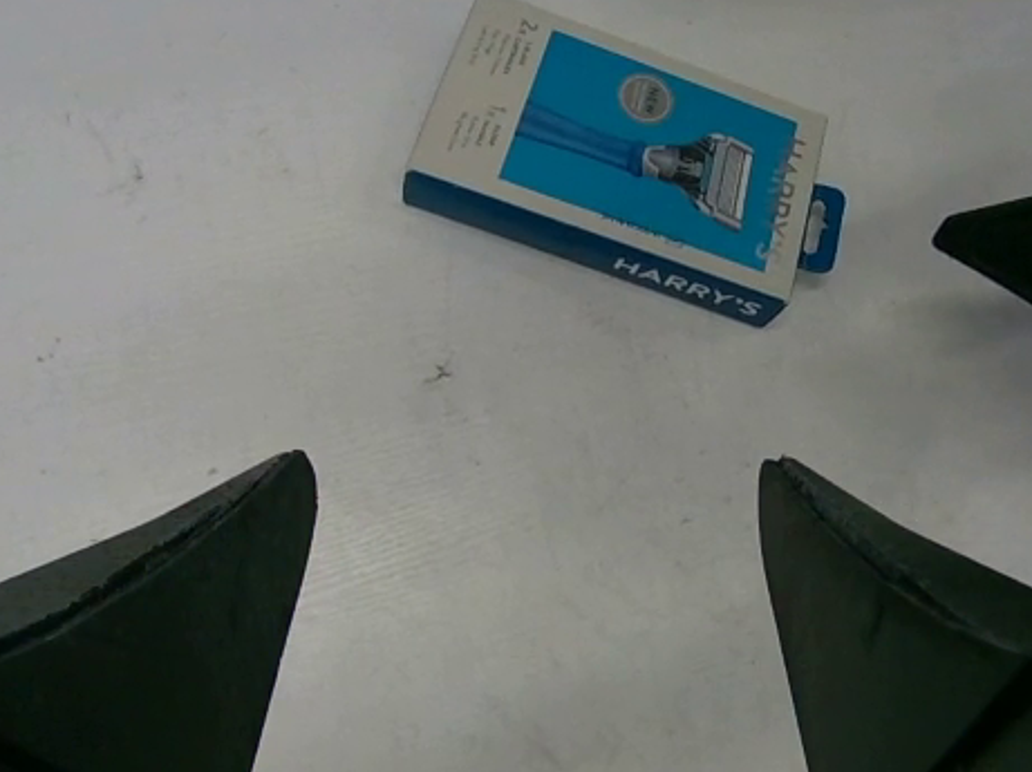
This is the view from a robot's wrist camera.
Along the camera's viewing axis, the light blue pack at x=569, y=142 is 415 mm out.
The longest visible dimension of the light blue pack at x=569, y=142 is 210 mm.
